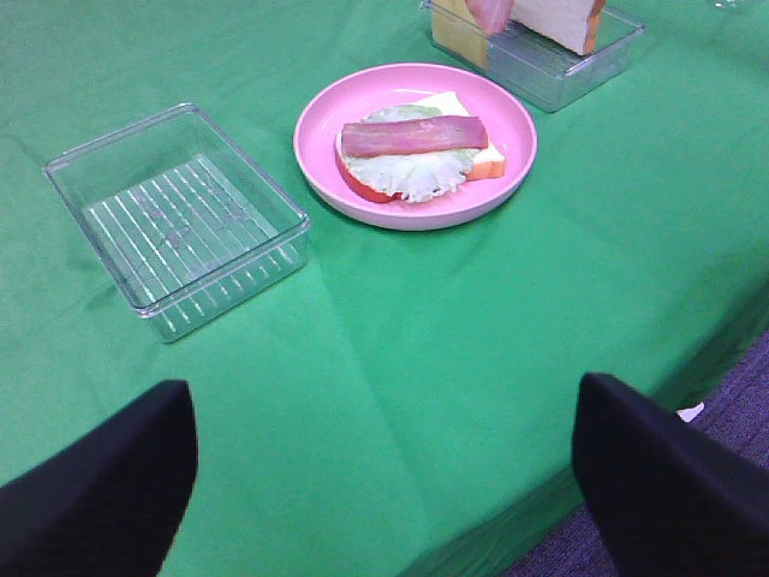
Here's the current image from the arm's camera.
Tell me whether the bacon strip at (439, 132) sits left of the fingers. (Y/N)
N.
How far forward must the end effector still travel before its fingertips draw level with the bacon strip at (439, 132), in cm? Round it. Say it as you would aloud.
Forty-two centimetres.
